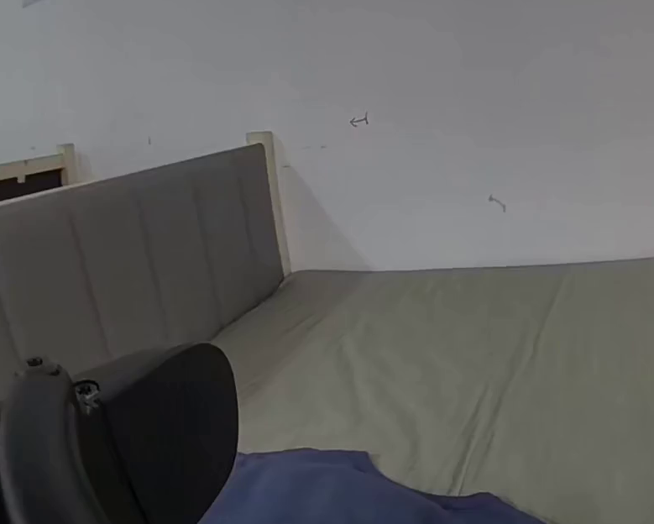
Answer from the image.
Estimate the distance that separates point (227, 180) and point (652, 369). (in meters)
0.920m.
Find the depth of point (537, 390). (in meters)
0.654m.
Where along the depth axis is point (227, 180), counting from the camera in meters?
1.090m.
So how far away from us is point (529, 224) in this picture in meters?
1.075m.
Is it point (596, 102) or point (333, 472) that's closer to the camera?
Point (333, 472).
